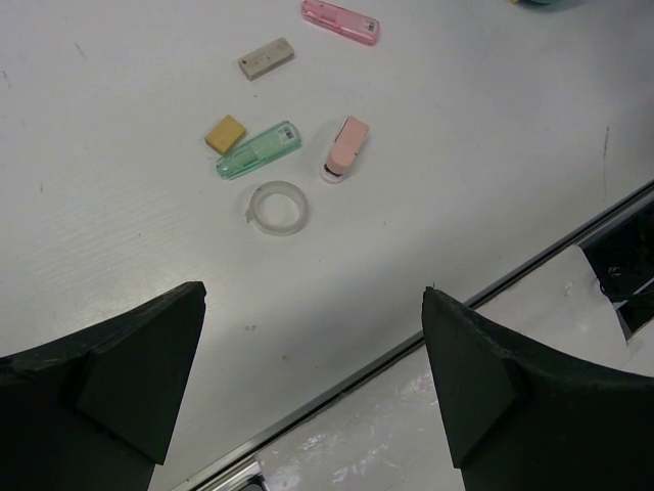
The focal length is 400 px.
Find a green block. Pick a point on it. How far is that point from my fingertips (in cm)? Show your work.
Where the fingertips would meet: pixel (310, 294), depth ~ 14.9 cm
Green block: pixel (260, 150), depth ~ 37.3 cm
Ahead = object depth - fingertip depth = 37.3 - 14.9 = 22.4 cm
Right of the fingertips ~ -5.6 cm
Down from the fingertips ~ -10.8 cm
Total distance = sqrt(ahead**2 + right**2 + down**2) = sqrt(22.4**2 + (-5.6)**2 + (-10.8)**2) = 25.5 cm
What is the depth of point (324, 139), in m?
0.401
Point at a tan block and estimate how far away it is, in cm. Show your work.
Position in the image: (225, 134)
Edges: (212, 148), (238, 122)
Span in the image = sqrt((238 - 212)**2 + (148 - 122)**2) = 37 px
True span ~ 3.6 cm
Distance from the camera = focal length * true span / span in the image = 400 * 3.6 / 37 = 38.9 cm
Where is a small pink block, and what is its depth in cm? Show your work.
Position in the image: (345, 149)
Edges: (331, 174), (360, 122)
Span in the image = sqrt((360 - 331)**2 + (174 - 122)**2) = 60 px
True span ~ 5.8 cm
Distance from the camera = focal length * true span / span in the image = 400 * 5.8 / 60 = 38.7 cm
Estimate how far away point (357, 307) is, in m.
0.382
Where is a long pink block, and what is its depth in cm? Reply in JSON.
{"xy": [340, 20], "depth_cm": 41.5}
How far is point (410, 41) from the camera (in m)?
0.444
